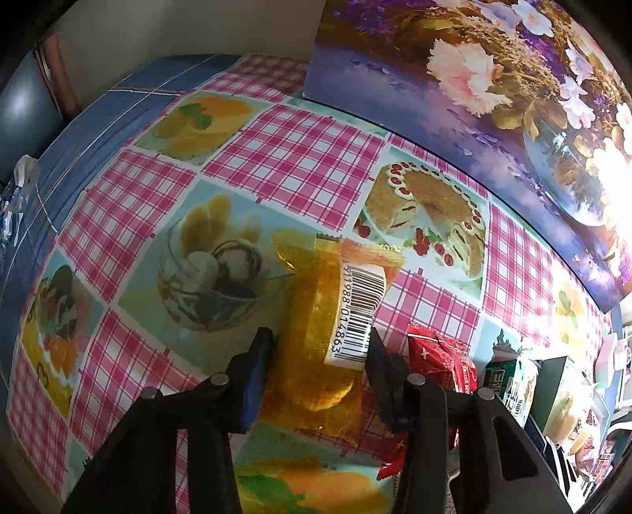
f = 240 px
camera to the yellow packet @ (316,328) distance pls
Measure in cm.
Depth: 9.4 cm.
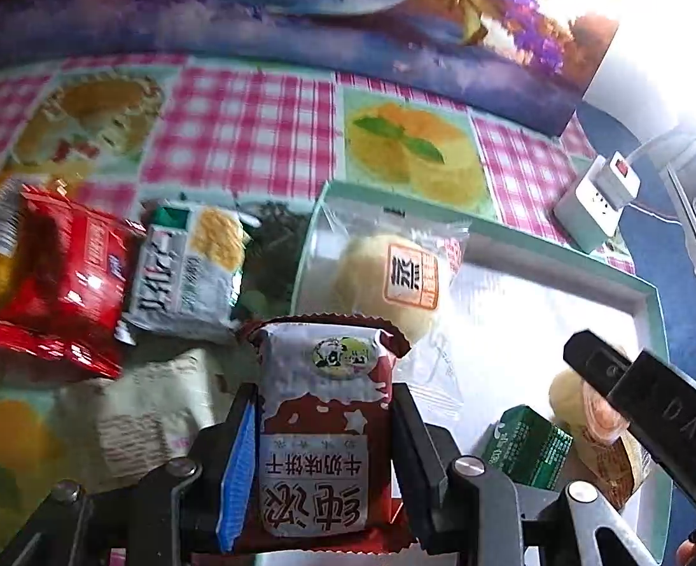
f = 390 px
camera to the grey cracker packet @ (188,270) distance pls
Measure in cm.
Depth: 17.1 cm.
